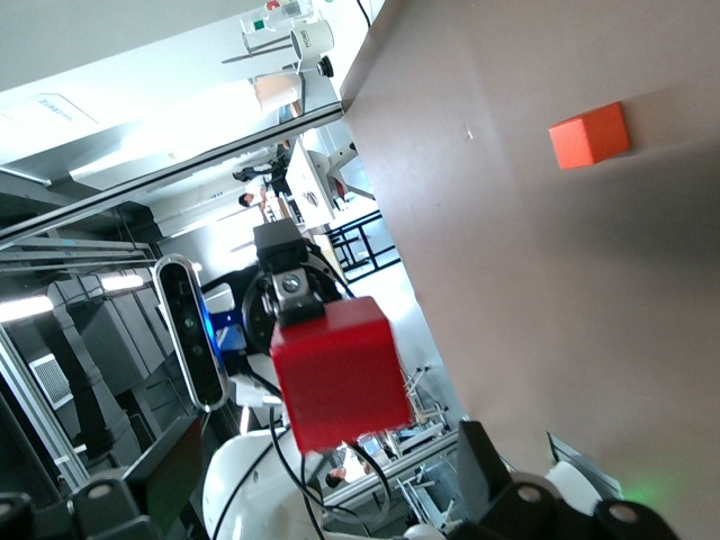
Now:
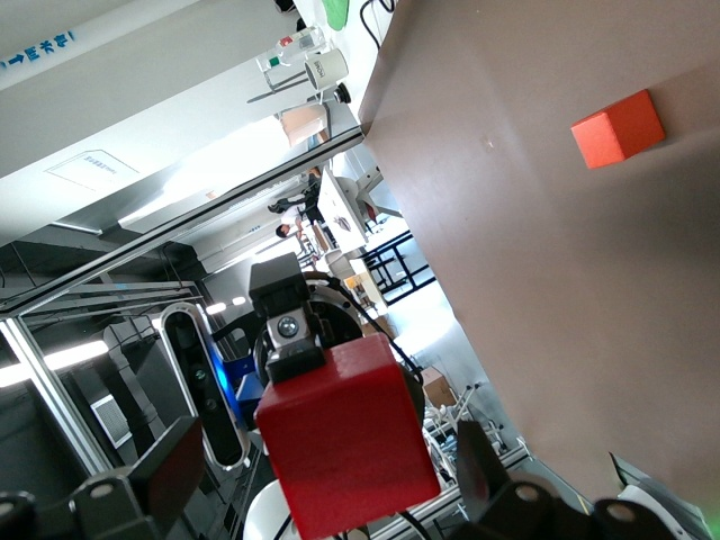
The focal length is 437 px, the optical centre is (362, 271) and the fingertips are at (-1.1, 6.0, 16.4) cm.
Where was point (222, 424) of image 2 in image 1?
[206, 368]
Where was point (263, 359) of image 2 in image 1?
[253, 312]
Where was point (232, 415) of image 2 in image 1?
[216, 361]
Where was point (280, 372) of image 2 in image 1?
[288, 320]
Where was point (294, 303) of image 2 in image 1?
[295, 263]
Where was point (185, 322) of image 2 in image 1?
[179, 273]
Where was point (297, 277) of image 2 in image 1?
[299, 241]
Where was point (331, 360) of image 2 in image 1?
[330, 313]
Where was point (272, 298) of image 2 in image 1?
[276, 258]
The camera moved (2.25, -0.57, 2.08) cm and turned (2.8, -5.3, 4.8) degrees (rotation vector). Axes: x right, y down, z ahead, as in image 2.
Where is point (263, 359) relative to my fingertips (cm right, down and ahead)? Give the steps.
Same point in image 1: (253, 312)
Lens distortion: small
Corrected for the turn = (253, 312) rotated by (-2.8, 5.3, -4.8) degrees = (299, 340)
Disparity in x = 299 - 263 = 36 px
Pixels from centre = 299 - 362 = -63 px
Depth = (focal length · move right - pixels from centre · move ahead) / disparity = (437 · 2.25 - (-63) · 2.08) / 36 = (983.25 - (-131.04)) / 36 = 1114.29 / 36 = 31.0 cm
Right of the camera = (x - centre x) · depth / focal length = (263 - 362) · 31.0 / 437 = -7.0 cm
Down from the camera = (y - centre y) · depth / focal length = (359 - 271) · 31.0 / 437 = 6.2 cm
Offset = (right, down, depth) - fingertips = (-7.0, 6.2, 31.0) - (-1.1, 6.0, 16.4) = (-5.9, 0.2, 14.6) cm
Would the fingertips close on that exact spot? no
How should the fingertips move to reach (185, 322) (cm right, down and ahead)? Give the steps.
Same point in image 1: (179, 273)
Lens distortion: small
Corrected for the turn = (179, 273) rotated by (-2.8, 5.3, -4.8) degrees = (226, 307)
Disparity in x = 226 - 185 = 41 px
Pixels from centre = 226 - 362 = -136 px
Depth = (focal length · move right - pixels from centre · move ahead) / disparity = (437 · 2.25 - (-136) · 2.08) / 41 = (983.25 - (-282.88)) / 41 = 1266.13 / 41 = 30.9 cm
Right of the camera = (x - centre x) · depth / focal length = (185 - 362) · 30.9 / 437 = -12.5 cm
Down from the camera = (y - centre y) · depth / focal length = (322 - 271) · 30.9 / 437 = 3.6 cm
Offset = (right, down, depth) - fingertips = (-12.5, 3.6, 30.9) - (-1.1, 6.0, 16.4) = (-11.4, -2.4, 14.5) cm
Would the fingertips close on that exact spot? no
